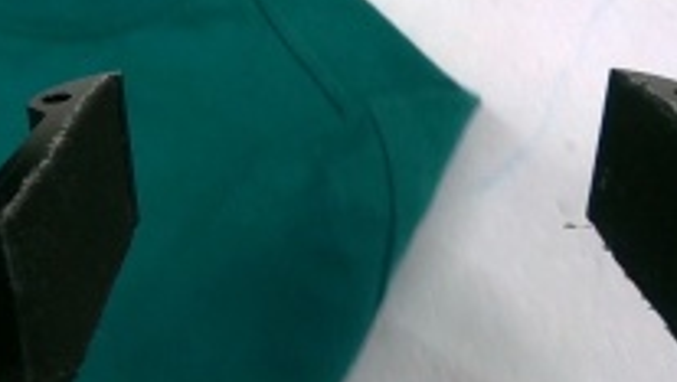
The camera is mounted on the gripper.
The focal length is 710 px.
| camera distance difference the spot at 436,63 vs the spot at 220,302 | 24 mm |
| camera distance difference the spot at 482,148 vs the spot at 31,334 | 94 mm |
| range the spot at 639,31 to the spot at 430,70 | 53 mm |
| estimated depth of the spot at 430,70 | 175 mm |
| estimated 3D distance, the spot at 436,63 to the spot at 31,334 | 130 mm |
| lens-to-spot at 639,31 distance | 178 mm |
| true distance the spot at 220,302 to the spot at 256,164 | 35 mm |
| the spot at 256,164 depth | 171 mm |
